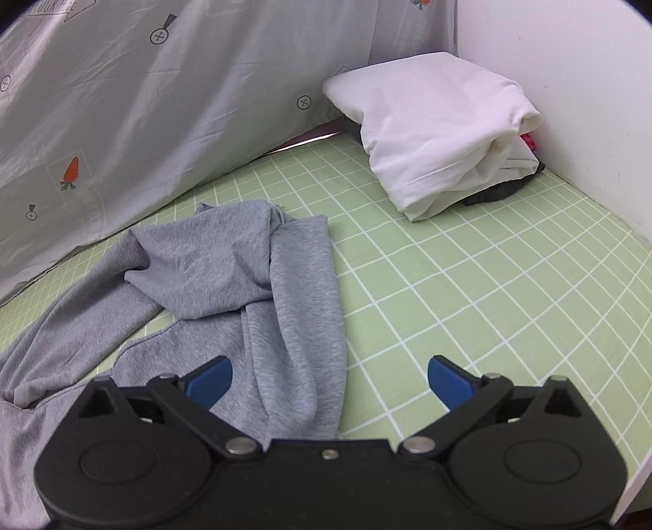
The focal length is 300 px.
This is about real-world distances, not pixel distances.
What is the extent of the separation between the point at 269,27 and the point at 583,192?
0.54 metres

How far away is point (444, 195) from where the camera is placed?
0.31 metres

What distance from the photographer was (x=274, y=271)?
0.886ft

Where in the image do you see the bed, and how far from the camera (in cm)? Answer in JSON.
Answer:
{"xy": [489, 285], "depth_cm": 25.5}

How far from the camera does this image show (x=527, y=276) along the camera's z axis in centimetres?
25.4

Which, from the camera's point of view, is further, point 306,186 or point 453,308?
point 306,186

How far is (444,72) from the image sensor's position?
0.37 meters

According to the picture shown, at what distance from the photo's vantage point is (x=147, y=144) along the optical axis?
38.0cm

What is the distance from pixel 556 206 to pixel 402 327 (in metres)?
0.29

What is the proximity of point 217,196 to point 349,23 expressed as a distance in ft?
1.20

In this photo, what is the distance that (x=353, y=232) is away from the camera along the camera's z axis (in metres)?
0.33

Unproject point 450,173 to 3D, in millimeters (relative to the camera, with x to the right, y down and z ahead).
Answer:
(125, -115, 288)

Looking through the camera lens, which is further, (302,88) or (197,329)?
(302,88)

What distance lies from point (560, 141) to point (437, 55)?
24.9 centimetres

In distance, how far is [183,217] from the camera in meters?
0.43

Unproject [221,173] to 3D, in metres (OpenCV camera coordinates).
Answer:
(-0.196, -0.195, 0.487)

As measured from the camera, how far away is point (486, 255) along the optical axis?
28.1 centimetres

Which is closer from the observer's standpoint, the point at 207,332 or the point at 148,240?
the point at 207,332
